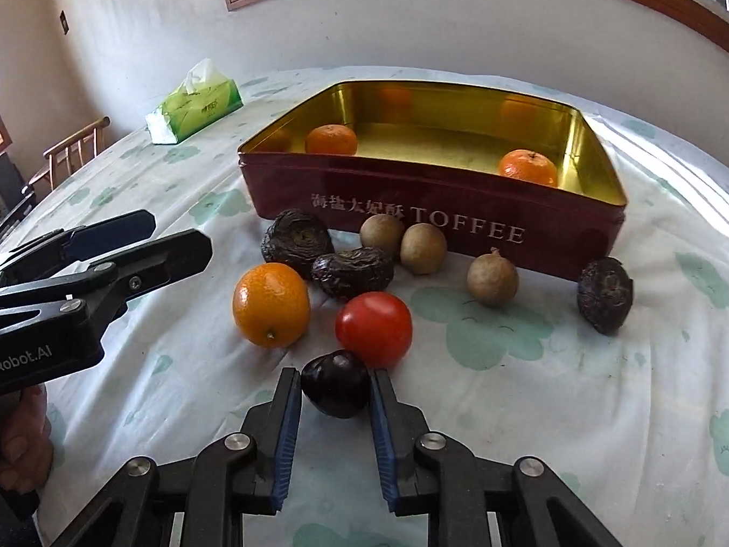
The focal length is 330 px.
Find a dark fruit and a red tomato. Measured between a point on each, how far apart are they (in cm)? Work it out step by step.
Dark fruit: at (334, 381), depth ≈ 10.8 cm
Red tomato: at (373, 325), depth ≈ 12.3 cm
Difference in the image plane ≈ 2.3 cm
Depth difference = 12.3 − 10.8 = 1.5 cm
Total distance = √(difference in the image plane² + depth difference²) = √(2.3² + 1.5²) = 2.7 cm
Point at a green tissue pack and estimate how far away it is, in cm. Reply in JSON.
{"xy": [206, 96], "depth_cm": 40.6}
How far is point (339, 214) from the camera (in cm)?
19.4
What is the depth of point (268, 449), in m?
0.075
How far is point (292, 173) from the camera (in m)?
0.186
